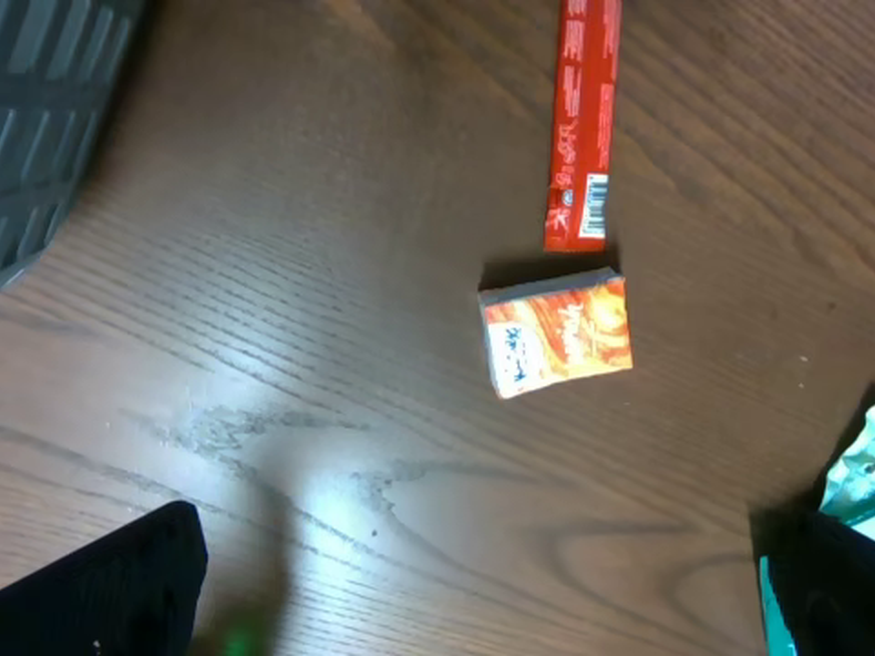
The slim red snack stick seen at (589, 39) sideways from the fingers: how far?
Right by 5.2 centimetres
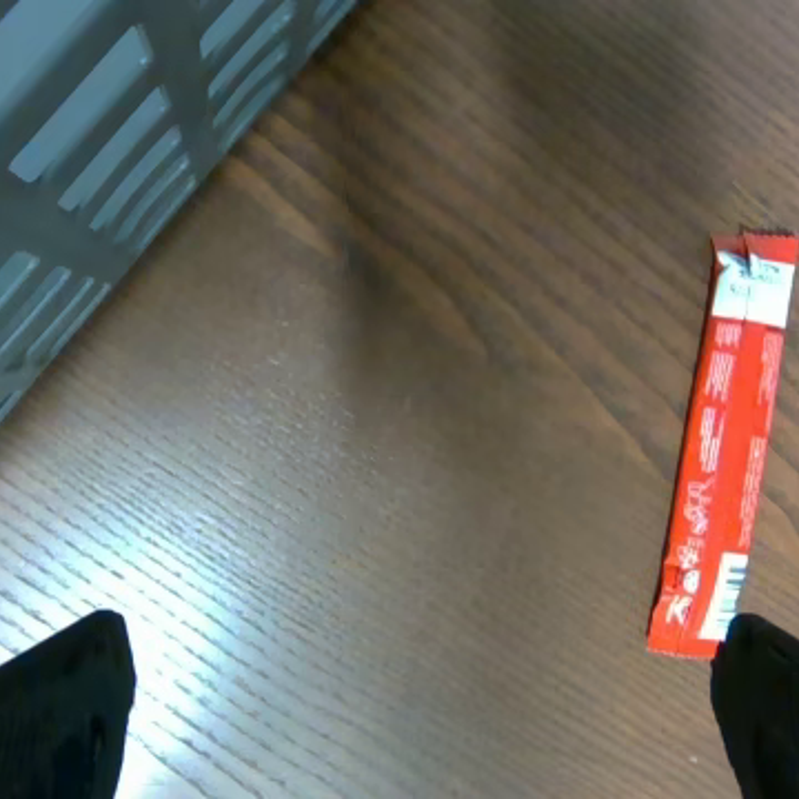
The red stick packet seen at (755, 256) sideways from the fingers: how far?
Right by 12.4 centimetres
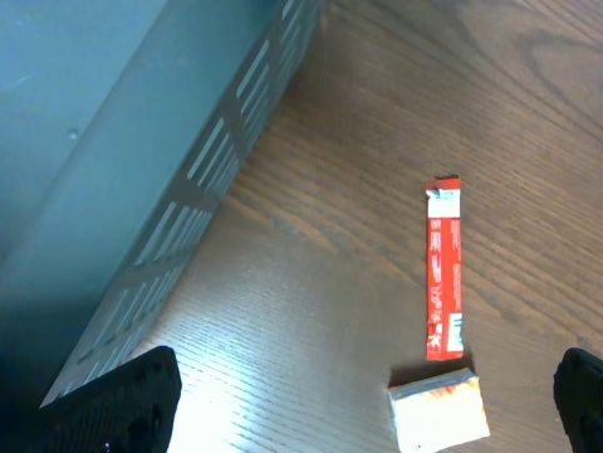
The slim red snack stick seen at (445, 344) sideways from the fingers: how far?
Right by 7.1 centimetres
